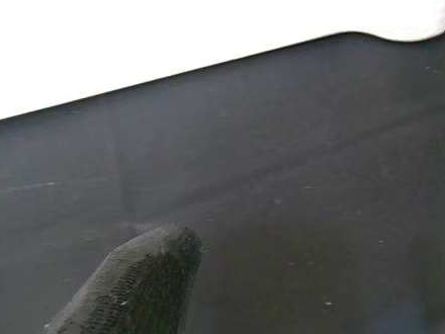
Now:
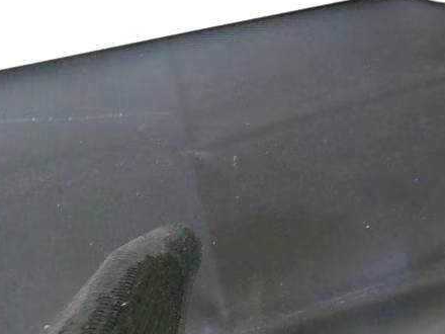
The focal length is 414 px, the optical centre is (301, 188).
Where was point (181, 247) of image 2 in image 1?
on the gripper
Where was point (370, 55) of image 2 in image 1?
[324, 99]
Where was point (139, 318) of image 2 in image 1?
on the gripper
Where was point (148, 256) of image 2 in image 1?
on the gripper
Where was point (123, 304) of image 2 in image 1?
on the gripper
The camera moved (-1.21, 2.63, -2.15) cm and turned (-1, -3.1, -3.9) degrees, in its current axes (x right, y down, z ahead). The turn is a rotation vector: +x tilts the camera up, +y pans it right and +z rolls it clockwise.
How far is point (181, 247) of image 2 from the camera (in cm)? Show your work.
Same point in image 1: it moves with the camera, so can't triangulate
Depth by eye: about 8.8 cm
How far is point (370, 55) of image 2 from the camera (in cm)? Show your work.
Same point in image 1: (324, 99)
Lens distortion: small
Corrected for the turn = (324, 99) rotated by (1, 3.1, 3.9) degrees = (353, 94)
Parallax in y = 94 - 55 = 39 px
Pixels from centre = 94 - 188 = -94 px
Depth = (focal length * move down - pixels from centre * move ahead) / parallax = (414 * 2.63 - (-94) * (-2.15)) / 39 = (1088.82 - 202.1) / 39 = 886.72 / 39 = 22.7 cm
